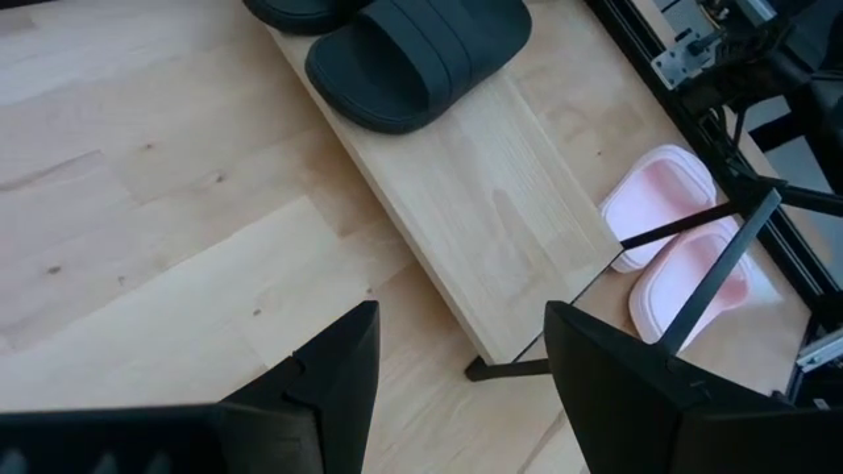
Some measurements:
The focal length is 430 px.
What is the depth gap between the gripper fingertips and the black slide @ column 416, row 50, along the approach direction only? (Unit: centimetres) 23.8 cm
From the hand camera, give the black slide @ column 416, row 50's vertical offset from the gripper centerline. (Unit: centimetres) 8.1 cm up
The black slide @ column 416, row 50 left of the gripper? yes
